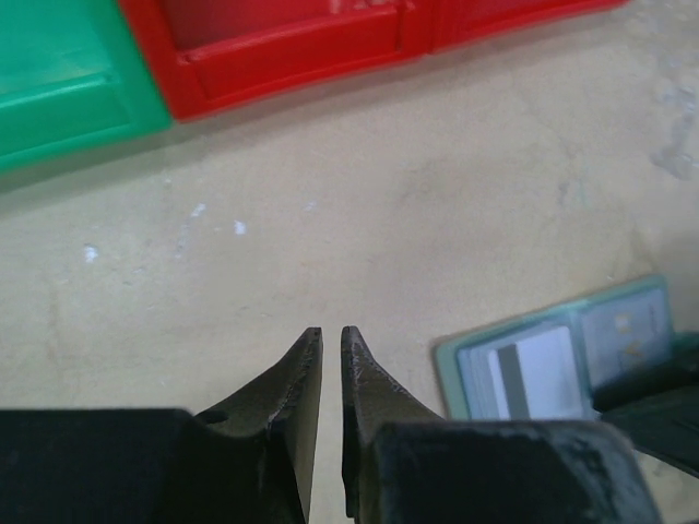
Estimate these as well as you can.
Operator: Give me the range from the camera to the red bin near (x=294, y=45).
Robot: Its depth is about 173 mm.
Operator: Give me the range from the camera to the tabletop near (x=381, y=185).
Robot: Its depth is about 230 mm.
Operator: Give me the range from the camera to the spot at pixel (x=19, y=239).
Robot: Its depth is about 197 mm.
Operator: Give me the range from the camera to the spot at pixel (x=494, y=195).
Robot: Its depth is about 243 mm.
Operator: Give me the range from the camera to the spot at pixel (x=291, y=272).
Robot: Its depth is about 223 mm.
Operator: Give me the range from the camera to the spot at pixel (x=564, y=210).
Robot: Its depth is about 253 mm.
